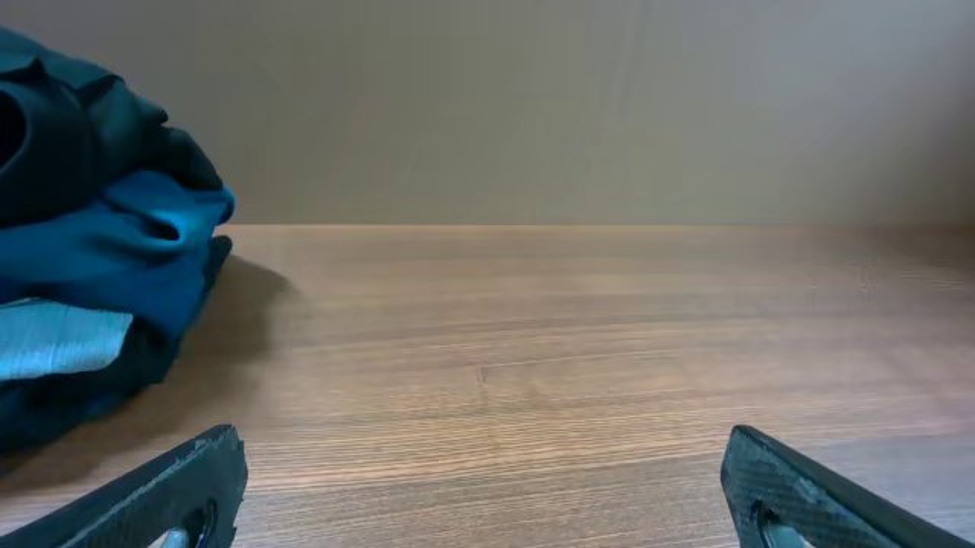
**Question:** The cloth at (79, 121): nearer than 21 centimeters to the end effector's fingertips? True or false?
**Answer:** False.

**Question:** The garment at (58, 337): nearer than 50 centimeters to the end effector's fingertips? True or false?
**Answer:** True.

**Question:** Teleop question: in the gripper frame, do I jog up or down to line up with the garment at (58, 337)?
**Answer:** Down.

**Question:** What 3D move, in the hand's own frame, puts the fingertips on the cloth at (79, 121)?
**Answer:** 23.7 centimeters left, 2.8 centimeters up, 22.2 centimeters forward.

